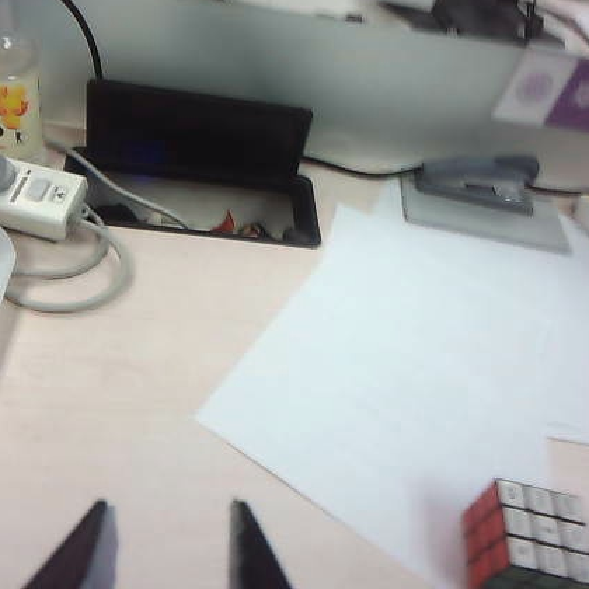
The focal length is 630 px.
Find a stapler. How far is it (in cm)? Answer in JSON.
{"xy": [484, 181], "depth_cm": 70.6}
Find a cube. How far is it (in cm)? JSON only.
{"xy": [525, 533], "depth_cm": 39.6}
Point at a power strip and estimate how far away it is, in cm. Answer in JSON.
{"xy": [42, 202], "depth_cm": 55.2}
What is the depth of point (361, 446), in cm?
48.6
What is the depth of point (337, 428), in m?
0.494
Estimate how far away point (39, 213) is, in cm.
54.6
